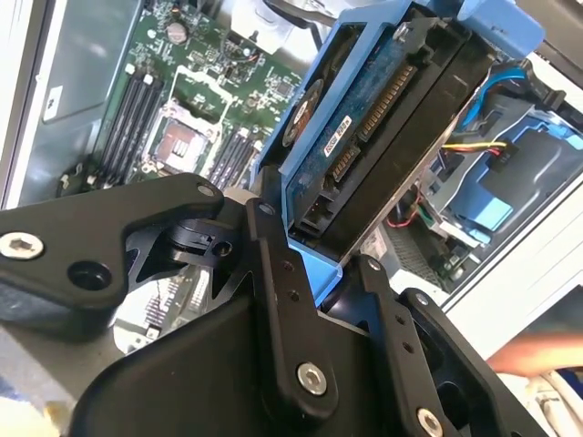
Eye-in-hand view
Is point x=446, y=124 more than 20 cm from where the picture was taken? no
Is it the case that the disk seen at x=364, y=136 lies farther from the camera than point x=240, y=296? yes
